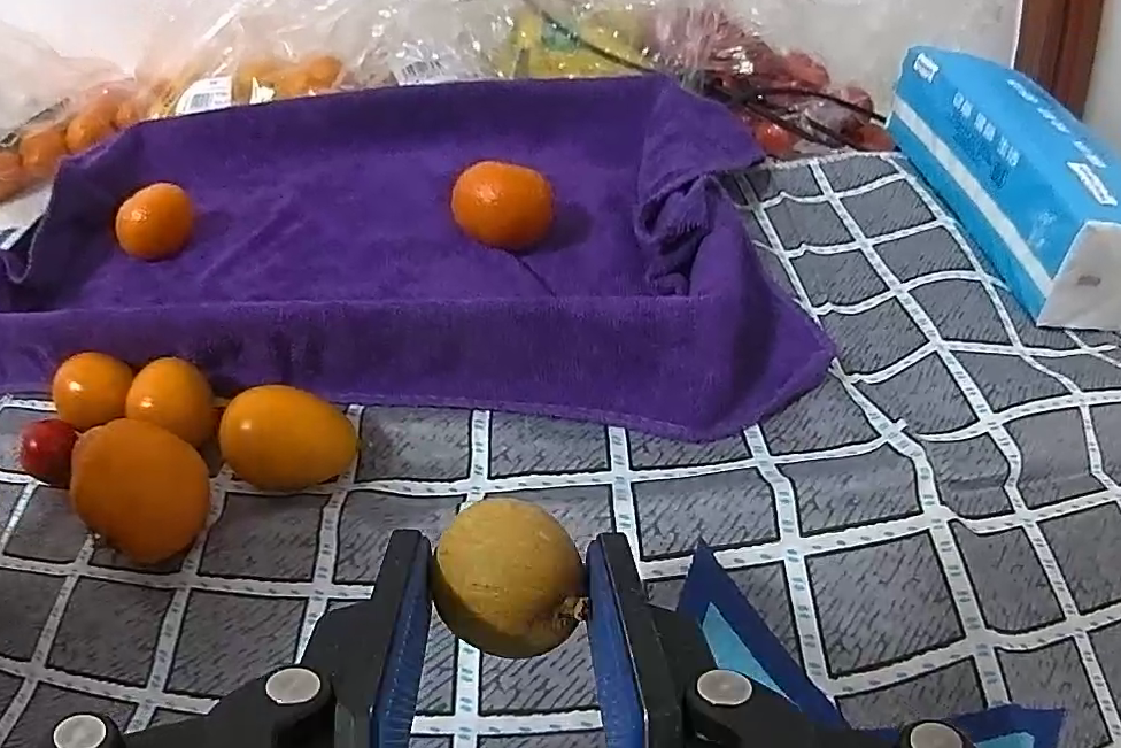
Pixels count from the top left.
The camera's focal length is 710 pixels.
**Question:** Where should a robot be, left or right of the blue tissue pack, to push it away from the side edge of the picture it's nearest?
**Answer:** right

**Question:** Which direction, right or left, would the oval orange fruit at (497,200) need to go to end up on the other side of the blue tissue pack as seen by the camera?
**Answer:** right

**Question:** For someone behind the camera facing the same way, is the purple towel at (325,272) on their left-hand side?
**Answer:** yes

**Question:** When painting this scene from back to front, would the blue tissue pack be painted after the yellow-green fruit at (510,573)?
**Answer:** no

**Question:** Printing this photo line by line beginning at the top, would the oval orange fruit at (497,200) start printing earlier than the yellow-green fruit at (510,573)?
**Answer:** yes

